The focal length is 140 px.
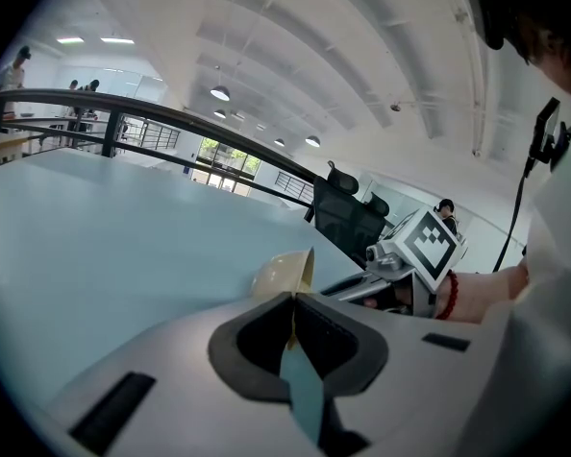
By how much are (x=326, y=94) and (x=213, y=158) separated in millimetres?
5029

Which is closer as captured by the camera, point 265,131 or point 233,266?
point 233,266

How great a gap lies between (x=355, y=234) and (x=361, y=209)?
0.726 ft

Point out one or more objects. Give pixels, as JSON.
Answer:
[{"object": "dark railing", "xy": [133, 106]}]

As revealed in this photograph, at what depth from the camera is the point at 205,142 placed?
17.182ft

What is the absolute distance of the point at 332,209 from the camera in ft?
2.950

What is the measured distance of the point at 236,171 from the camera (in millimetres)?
6261

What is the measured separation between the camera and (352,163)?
14.992 feet

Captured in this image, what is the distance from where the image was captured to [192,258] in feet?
0.696

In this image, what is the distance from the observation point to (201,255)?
0.745ft

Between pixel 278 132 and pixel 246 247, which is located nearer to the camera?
pixel 246 247

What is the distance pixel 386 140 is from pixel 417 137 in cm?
93.8

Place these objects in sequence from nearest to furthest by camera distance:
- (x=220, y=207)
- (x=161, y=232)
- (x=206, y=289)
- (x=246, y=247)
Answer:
(x=206, y=289) < (x=161, y=232) < (x=246, y=247) < (x=220, y=207)

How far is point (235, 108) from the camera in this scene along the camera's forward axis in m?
4.580

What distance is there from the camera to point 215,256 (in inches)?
9.54

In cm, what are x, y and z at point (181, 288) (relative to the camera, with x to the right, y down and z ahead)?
(-13.4, 7.8, 15.9)

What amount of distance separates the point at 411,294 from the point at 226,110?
7.128m

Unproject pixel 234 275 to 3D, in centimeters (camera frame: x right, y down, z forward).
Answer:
(-8.4, 7.6, 22.6)
